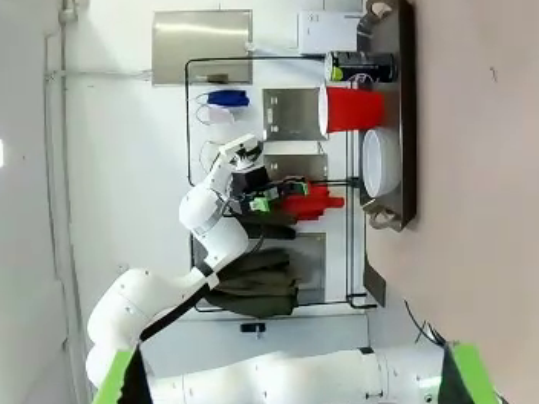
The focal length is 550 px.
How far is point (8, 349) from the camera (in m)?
3.255
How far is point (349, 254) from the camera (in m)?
4.896
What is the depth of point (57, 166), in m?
4.389
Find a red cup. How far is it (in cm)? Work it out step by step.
Location: (346, 109)
Edge pixels: (352, 89), (352, 129)
Size in the image = 129 − 89 = 40 px
Real size ≈ 6.9 cm
Distance from the camera = focal length × real size / size in the image = 550 × 6.9 / 40 = 94.9 cm
